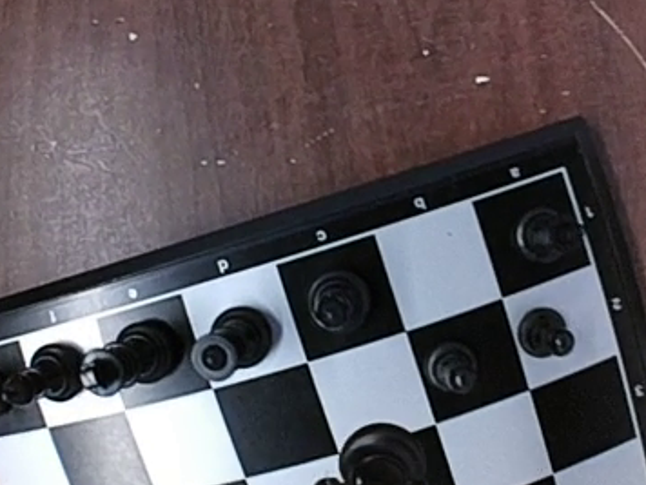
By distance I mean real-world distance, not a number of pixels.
Operator: Work out how far the spot at <352, 86> is from the spot at <156, 395>. Answer in a sentence.
Robot: A straight line from the spot at <352, 86> to the spot at <156, 395> would be 12.1 cm long.
Operator: I need to know which is nearer the camera, the spot at <460, 302> or the spot at <97, 358>. Answer in a sentence.
Robot: Of the spot at <460, 302> and the spot at <97, 358>, the shallower in depth is the spot at <97, 358>.
Operator: If you stretched a string from the spot at <287, 82> straight to the spot at <349, 49>, how long would it be? Answer in a sentence.
Robot: The straight-line distance between the spot at <287, 82> and the spot at <349, 49> is 2.4 cm.
Operator: how about the spot at <222, 471>, is it farther than 9 cm from the camera
(yes/no)
Robot: Yes
Operator: From where this photo was taken, how far away is the spot at <349, 49>? Answer in a sentence.
Robot: The distance from the camera to the spot at <349, 49> is 20.4 cm.
Operator: I'd like the distance from the camera to the spot at <352, 86>. Answer in a sentence.
Robot: The depth of the spot at <352, 86> is 20.4 cm.
Operator: Tell me how far into the scene the spot at <156, 395> sits, measured from the camera. Answer in a sentence.
Robot: The spot at <156, 395> lies at roughly 19.1 cm from the camera.
Operator: I want to know how far the spot at <287, 82> is from the camera. Answer in a sentence.
Robot: Measured from the camera, the spot at <287, 82> is 20.5 cm away.
